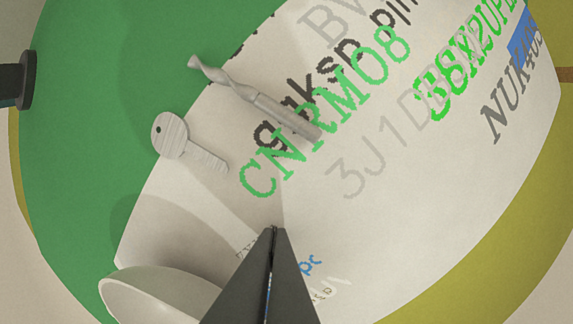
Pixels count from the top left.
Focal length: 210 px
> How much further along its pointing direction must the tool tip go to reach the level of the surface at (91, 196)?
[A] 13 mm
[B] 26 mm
[A] 13 mm
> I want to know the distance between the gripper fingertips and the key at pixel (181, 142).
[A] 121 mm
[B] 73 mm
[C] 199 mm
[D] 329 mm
[B] 73 mm
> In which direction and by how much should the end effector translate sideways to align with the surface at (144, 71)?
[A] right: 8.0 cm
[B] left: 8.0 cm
[B] left: 8.0 cm
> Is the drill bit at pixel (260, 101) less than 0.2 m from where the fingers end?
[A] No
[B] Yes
[B] Yes
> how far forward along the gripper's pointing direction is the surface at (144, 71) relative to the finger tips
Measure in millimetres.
9 mm
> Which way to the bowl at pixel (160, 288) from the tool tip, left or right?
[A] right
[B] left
[B] left
